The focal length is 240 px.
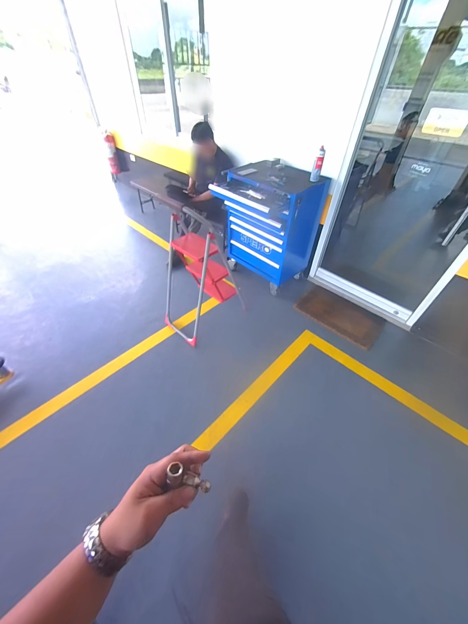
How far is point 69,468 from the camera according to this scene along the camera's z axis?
4.866 feet

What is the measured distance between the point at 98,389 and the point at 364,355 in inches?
86.11

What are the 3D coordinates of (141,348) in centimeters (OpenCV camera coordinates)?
(-68.5, 26.7, 178.6)

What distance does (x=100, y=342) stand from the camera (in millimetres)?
1934

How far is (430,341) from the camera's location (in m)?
1.920

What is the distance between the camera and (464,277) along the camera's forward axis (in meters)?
1.558

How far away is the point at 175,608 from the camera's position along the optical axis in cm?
105.0

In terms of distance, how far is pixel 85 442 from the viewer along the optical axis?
1534 millimetres

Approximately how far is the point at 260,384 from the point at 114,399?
3.229 ft

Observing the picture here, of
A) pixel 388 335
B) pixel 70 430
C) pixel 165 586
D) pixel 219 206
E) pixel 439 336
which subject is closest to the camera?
pixel 165 586

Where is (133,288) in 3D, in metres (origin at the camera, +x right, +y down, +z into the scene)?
(-0.958, -0.221, 2.298)

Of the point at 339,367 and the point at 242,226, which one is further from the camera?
the point at 242,226

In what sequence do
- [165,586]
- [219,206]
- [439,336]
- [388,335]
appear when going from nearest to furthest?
[165,586], [439,336], [388,335], [219,206]

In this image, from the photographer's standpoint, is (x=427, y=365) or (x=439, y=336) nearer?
(x=439, y=336)

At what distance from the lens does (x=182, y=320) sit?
1975 millimetres

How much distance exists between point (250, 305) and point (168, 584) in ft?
5.743

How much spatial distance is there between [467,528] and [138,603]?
1.955m

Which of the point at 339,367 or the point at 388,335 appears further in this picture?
the point at 388,335

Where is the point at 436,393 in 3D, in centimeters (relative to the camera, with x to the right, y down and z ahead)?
(172.9, 70.1, 206.9)

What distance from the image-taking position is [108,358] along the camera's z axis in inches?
72.86

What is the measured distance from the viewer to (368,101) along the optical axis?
1.413 m

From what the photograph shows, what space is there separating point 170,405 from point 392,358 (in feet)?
6.317

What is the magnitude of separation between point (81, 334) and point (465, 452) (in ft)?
9.144
